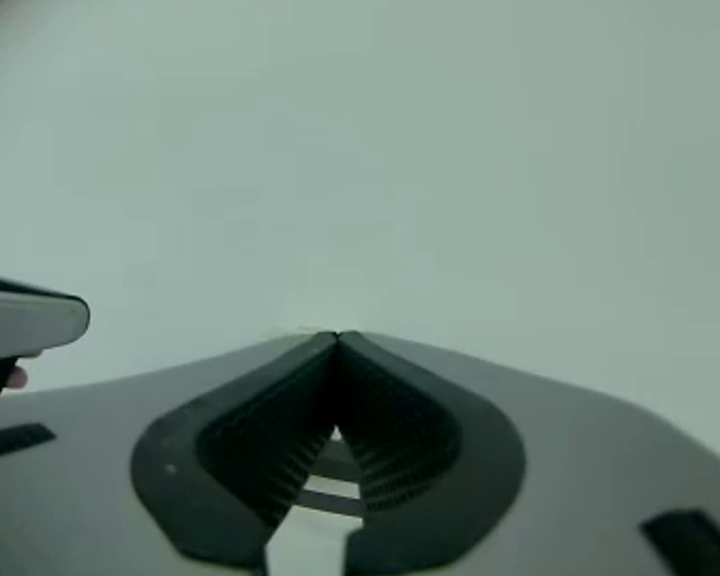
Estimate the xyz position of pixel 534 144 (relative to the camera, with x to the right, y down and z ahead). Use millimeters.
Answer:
(233, -172, 368)

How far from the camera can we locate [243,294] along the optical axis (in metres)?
0.418

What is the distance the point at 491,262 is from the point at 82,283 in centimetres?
63.3

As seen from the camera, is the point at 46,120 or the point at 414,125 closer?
the point at 414,125

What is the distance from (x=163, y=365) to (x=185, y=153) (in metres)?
0.327

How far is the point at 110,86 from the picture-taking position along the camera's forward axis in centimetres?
47.9

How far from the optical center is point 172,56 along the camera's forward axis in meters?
0.457

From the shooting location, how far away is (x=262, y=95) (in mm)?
424

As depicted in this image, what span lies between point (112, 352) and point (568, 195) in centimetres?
68.7

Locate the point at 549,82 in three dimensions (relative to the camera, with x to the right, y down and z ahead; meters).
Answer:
(0.282, -0.271, 0.364)

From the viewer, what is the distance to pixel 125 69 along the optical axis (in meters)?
0.475

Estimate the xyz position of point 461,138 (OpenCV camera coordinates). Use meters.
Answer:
(0.137, -0.187, 0.381)

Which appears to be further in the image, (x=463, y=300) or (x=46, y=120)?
(x=46, y=120)

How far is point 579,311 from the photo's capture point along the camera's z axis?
36.0 centimetres

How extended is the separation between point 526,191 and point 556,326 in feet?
0.538

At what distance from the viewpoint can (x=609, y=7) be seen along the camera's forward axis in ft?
1.140

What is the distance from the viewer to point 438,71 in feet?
1.271

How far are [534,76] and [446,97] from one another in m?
0.140

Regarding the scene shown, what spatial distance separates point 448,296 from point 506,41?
0.389 metres

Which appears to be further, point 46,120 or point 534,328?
point 46,120

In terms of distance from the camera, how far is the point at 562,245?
36.3cm
